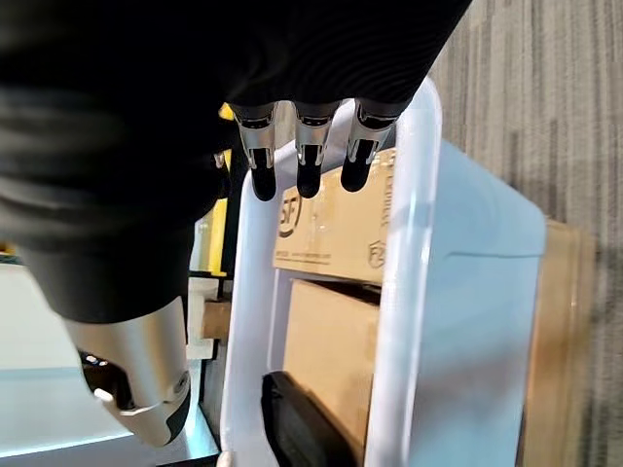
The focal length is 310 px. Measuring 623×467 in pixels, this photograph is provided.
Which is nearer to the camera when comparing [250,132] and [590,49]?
[250,132]

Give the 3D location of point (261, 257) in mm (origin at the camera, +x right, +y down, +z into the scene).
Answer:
(-62, 16, 539)

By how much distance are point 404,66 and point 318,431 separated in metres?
0.39

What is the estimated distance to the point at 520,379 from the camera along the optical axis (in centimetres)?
34.0

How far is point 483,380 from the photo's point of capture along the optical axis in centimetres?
29.2

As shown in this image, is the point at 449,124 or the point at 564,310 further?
the point at 449,124

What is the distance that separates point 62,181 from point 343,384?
0.37 metres

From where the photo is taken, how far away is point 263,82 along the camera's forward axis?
7.2 centimetres

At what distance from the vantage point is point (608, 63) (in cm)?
42.9

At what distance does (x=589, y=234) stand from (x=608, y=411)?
23.8 cm

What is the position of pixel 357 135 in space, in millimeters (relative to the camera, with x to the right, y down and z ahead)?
(25, -46, 126)

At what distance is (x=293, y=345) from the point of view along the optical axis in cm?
48.6

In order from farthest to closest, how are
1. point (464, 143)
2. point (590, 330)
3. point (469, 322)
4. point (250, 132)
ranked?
1. point (464, 143)
2. point (590, 330)
3. point (469, 322)
4. point (250, 132)

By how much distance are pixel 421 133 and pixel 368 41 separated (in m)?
0.15

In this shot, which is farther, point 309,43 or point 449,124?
point 449,124

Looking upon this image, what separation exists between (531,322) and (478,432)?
140mm

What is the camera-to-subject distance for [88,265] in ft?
0.20

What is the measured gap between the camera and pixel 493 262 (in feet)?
0.94

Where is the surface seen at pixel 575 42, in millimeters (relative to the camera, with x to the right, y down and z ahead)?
(435, -321, 465)

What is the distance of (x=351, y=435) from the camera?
1.125 ft

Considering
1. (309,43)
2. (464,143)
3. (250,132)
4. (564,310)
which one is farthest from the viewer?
(464,143)

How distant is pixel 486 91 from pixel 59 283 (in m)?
0.74

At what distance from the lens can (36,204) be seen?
0.171 ft
